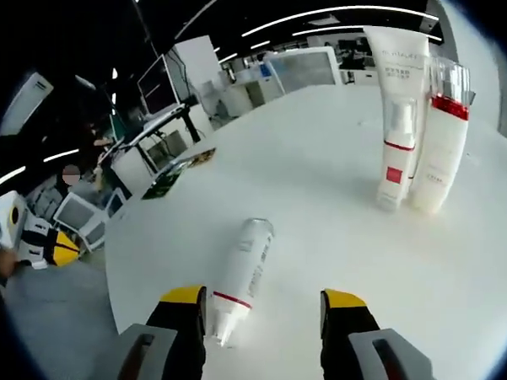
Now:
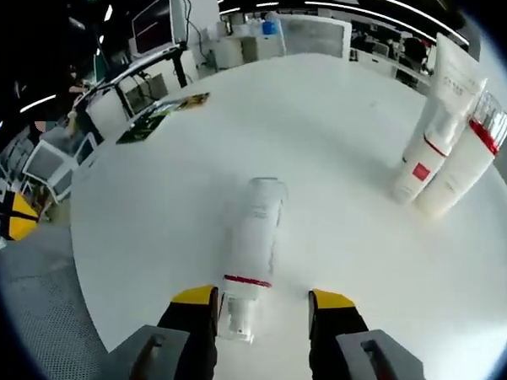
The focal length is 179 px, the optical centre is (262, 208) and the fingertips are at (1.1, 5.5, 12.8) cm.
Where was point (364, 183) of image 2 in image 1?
[351, 202]
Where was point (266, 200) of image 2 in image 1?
[252, 237]
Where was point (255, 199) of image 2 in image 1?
[244, 236]
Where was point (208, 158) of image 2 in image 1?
[216, 207]
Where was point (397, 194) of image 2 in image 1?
[382, 203]
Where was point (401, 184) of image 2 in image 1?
[381, 192]
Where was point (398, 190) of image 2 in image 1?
[381, 200]
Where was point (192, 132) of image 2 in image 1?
[203, 186]
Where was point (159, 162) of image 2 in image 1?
[178, 213]
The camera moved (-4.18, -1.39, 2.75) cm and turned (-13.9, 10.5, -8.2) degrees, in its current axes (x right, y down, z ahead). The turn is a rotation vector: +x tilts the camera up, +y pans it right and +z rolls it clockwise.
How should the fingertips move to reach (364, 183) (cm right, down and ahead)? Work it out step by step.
In image 1: (351, 202)
Lens distortion: too large to triangulate
Depth by eye ≈ 17.2 cm
Right of the camera ≈ 11.3 cm
Down from the camera ≈ -2.8 cm
From the fingertips = (right, down, depth) - fingertips = (11.3, -2.8, 17.2) - (1.1, 5.5, 12.8) = (10.2, -8.3, 4.4) cm
Between the fingers? no
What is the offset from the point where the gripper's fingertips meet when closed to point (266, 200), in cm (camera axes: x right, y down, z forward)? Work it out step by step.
In image 1: (252, 237)
Lens distortion: small
Corrected for the turn = (252, 237) rotated by (13.9, -10.5, 8.2) degrees = (218, 189)
Parallax in x = 218 - 266 = -48 px
Pixels from centre = 218 - 262 = -44 px
Depth = (focal length * move right - pixels from centre * move ahead) / parallax = (179 * (-4.18) - (-44) * 2.75) / (-48) = (-748.22 - (-121)) / (-48) = -627.22 / (-48) = 13.1 cm
Right of the camera = (x - centre x) * depth / focal length = (266 - 262) * 13.1 / 179 = 0.3 cm
Down from the camera = (y - centre y) * depth / focal length = (200 - 208) * 13.1 / 179 = -0.6 cm
From the fingertips = (right, down, depth) - fingertips = (0.3, -0.6, 13.1) - (1.1, 5.5, 12.8) = (-0.8, -6.1, 0.3) cm
Between the fingers? no
